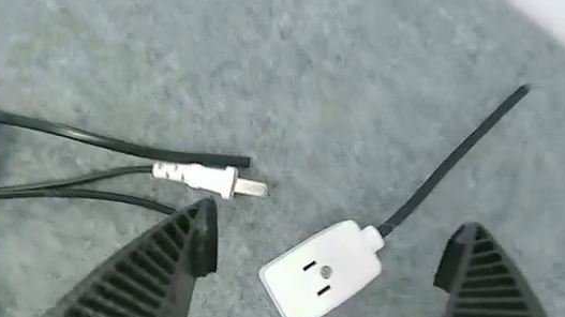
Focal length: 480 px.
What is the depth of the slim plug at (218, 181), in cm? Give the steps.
True size: about 5.4 cm
Edges: (157, 177), (266, 185)
Size in pixels = sqrt((266 - 157)^2 + (185 - 177)^2) = 109 px
Distance = focal length * true size / size in pixels = 480 * 5.4 / 109 = 23.8 cm
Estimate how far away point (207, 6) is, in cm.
25.7
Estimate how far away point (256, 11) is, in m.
0.26
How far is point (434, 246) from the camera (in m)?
0.24
